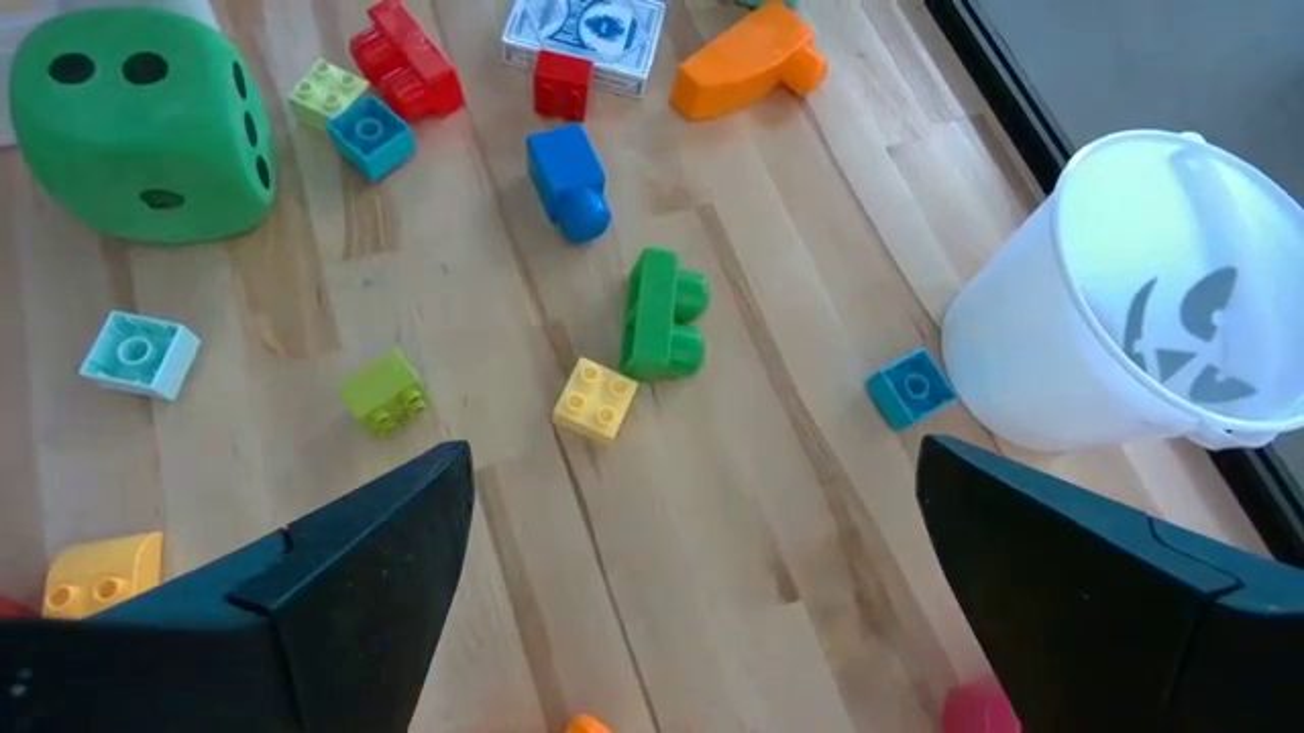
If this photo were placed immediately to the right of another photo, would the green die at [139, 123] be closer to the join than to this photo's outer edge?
Yes
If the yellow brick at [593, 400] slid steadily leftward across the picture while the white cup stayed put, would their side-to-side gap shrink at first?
No
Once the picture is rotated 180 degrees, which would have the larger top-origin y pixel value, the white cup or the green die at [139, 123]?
The green die
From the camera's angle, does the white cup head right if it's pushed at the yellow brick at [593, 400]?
No
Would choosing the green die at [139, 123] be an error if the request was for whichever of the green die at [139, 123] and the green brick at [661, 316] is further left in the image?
No
